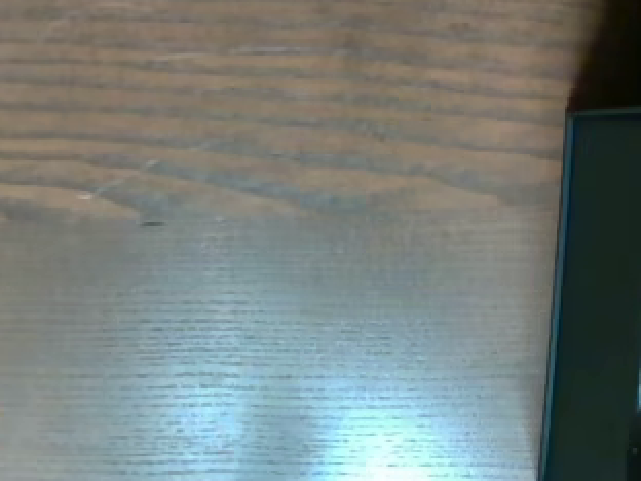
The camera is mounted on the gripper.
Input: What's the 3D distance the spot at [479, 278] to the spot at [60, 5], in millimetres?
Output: 221
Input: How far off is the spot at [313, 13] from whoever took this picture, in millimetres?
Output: 283
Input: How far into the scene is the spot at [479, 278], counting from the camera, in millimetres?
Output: 307
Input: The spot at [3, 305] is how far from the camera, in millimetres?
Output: 299
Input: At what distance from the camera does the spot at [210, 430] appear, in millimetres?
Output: 314
